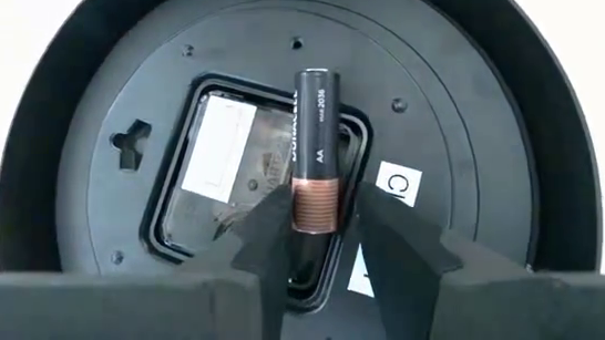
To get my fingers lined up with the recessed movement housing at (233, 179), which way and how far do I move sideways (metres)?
About 0.032 metres left.

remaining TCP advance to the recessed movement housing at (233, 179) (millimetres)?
Around 13 millimetres to go.

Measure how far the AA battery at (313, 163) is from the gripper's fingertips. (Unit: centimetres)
About 1.6 centimetres from the AA battery at (313, 163).

